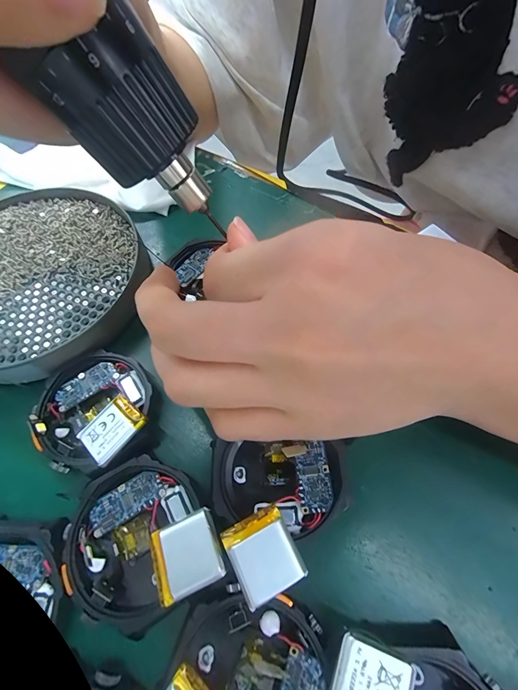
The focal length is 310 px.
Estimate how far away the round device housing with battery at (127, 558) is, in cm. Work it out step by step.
Endpoints: (147, 455), (95, 621)
True size ≈ 6.2 cm
Apparent size = √((147 − 95)² + (621 − 455)²) = 174 px
Distance from the camera = focal length × true size / apparent size = 310 × 6.2 / 174 = 11.0 cm
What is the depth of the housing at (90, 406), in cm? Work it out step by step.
Endpoints: (94, 353), (94, 477)
True size ≈ 5.2 cm
Apparent size = 477 − 353 = 124 px
Distance from the camera = focal length × true size / apparent size = 310 × 5.2 / 124 = 13.0 cm
